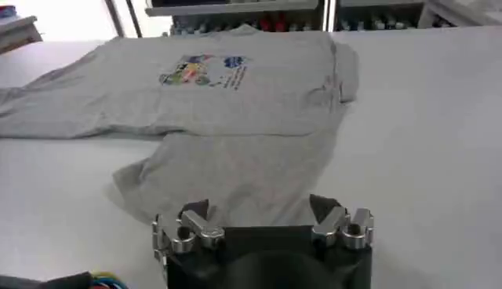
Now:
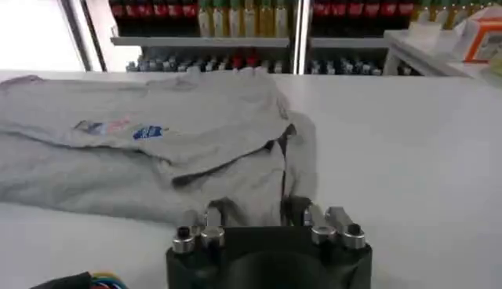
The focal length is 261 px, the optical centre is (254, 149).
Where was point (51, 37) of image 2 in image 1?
[89, 12]
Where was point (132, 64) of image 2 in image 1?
[165, 34]
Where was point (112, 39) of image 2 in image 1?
[146, 10]
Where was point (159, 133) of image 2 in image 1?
[208, 85]
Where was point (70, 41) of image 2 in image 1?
[105, 15]
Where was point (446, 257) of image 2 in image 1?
[440, 163]
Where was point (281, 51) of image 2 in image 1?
[309, 14]
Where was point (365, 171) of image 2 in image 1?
[382, 108]
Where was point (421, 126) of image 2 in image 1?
[440, 73]
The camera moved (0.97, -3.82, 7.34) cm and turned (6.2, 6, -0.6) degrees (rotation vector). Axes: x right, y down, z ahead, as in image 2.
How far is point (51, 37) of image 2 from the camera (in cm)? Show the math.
In image 1: (89, 12)
Lens distortion: small
Corrected for the turn = (89, 12) rotated by (-6.2, -6, 0.6) degrees = (59, 36)
Parallax in x = 59 − 51 = 8 px, too small to triangulate
Depth ≈ 197.4 cm
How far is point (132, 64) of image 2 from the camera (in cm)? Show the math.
In image 1: (165, 34)
Lens distortion: small
Corrected for the turn = (165, 34) rotated by (-6.2, -6, 0.6) degrees = (139, 61)
Parallax in x = 139 − 132 = 7 px, too small to triangulate
Depth ≈ 141.7 cm
